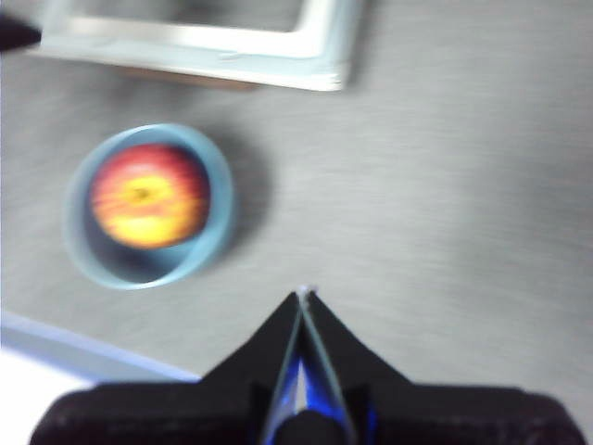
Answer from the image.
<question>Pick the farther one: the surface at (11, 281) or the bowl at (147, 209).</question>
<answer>surface at (11, 281)</answer>
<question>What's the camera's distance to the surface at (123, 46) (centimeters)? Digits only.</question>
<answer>34.7</answer>
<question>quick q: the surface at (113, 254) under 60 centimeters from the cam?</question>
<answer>Yes</answer>
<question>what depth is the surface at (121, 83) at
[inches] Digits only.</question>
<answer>15.8</answer>
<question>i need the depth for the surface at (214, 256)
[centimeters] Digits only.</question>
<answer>33.8</answer>
